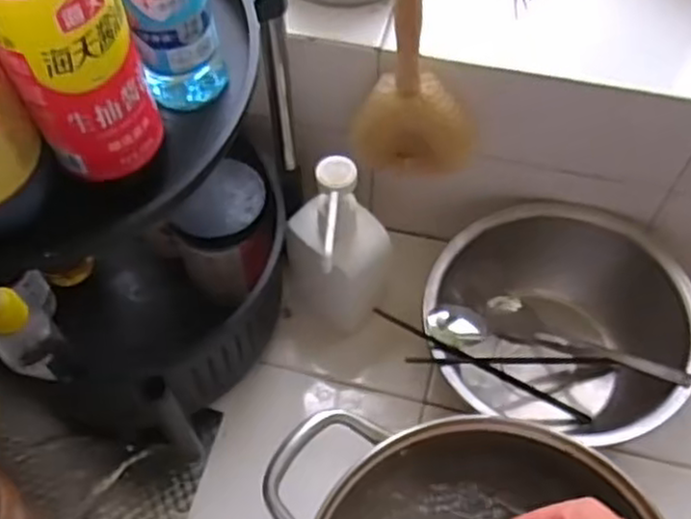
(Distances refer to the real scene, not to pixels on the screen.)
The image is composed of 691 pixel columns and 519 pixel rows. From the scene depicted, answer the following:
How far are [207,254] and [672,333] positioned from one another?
0.39m

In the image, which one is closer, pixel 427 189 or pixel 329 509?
pixel 329 509

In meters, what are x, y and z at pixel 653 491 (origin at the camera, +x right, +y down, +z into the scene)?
(0.268, 0.206, 0.635)

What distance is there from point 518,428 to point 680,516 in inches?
8.48

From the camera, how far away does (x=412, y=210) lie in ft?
2.31

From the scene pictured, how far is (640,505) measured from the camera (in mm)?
485

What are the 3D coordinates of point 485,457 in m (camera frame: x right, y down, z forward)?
(0.104, 0.152, 0.546)

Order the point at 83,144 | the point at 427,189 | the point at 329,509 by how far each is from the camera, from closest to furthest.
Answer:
the point at 83,144 < the point at 329,509 < the point at 427,189

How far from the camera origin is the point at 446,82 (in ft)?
1.89

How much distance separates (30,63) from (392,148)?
0.34 m

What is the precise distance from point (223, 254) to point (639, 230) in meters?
0.36

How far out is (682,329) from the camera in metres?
0.62

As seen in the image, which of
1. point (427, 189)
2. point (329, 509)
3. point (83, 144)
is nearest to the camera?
point (83, 144)

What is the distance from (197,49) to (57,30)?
11.5cm

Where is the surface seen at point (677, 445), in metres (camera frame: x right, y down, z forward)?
(0.294, 0.169, 0.653)

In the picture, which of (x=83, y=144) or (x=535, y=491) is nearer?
(x=83, y=144)

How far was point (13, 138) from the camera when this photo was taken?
1.217 ft

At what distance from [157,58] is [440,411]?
0.40 m

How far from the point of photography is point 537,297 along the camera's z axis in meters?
0.70

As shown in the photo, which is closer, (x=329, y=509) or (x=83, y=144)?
(x=83, y=144)

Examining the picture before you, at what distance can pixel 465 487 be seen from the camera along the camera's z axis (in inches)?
21.31

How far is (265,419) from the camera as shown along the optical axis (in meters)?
0.66

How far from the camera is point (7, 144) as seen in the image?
1.201ft
